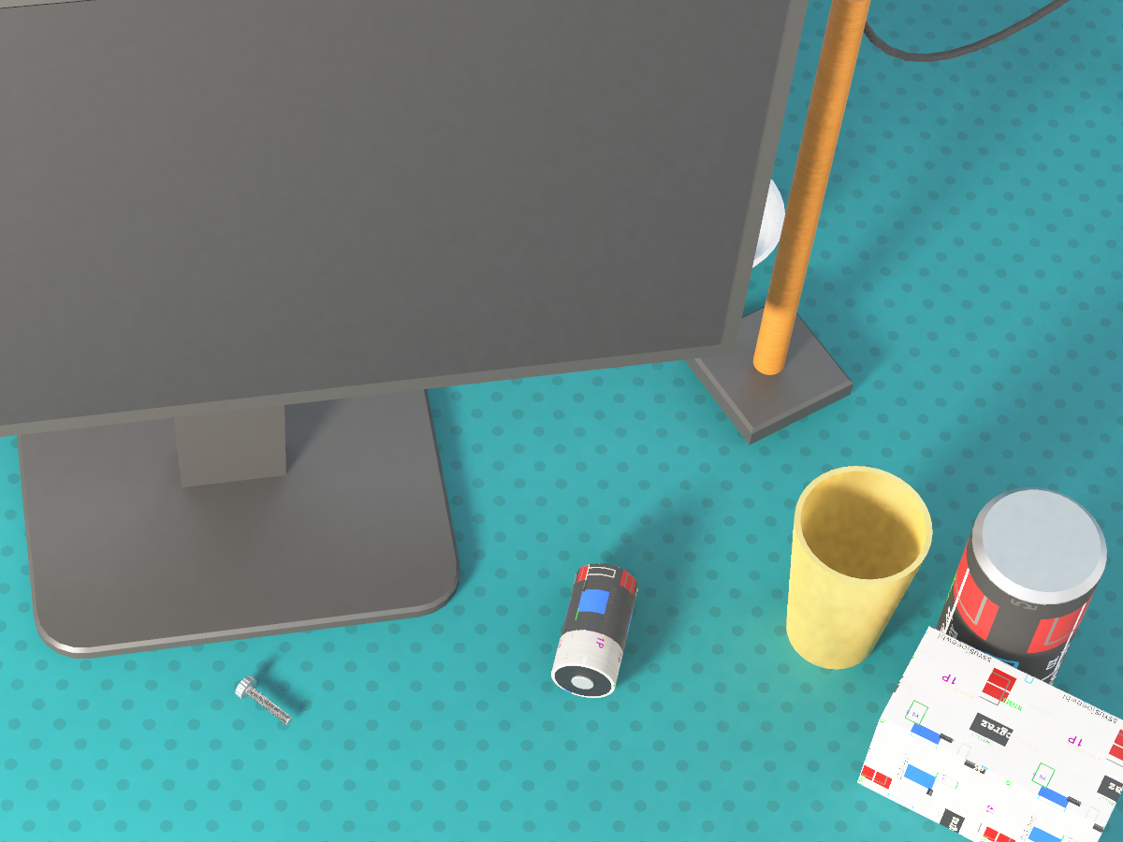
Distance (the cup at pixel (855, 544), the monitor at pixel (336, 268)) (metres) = 0.31
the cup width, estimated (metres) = 0.06
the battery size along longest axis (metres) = 0.07
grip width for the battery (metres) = 0.03
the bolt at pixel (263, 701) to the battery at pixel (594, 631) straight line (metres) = 0.17
